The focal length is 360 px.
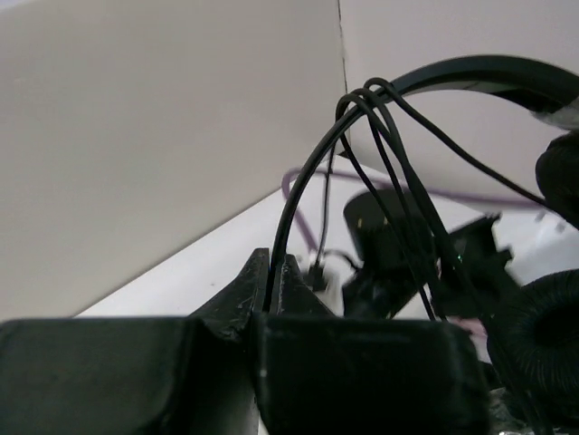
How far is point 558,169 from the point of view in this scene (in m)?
0.139

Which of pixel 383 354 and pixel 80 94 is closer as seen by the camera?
pixel 383 354

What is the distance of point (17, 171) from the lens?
53.7 centimetres

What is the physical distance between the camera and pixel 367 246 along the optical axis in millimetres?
303

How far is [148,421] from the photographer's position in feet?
0.096

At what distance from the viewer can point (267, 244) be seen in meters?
0.791

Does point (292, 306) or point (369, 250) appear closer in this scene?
point (292, 306)

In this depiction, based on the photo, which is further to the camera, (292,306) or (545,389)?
(545,389)

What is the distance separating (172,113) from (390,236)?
20.42 inches

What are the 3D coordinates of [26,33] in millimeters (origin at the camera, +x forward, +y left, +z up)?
(476, 356, 252)

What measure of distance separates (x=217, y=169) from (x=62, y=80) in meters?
0.331

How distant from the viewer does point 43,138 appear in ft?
1.776

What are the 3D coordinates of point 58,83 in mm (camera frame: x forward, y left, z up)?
(523, 344, 203)

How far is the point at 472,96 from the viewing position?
0.708 m

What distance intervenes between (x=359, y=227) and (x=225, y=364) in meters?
0.258

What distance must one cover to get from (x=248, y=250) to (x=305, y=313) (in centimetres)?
70.9

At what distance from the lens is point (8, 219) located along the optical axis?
1.830 feet

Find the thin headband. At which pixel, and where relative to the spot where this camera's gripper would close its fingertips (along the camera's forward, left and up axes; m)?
(488, 72), offset (-0.028, -0.075, 0.067)
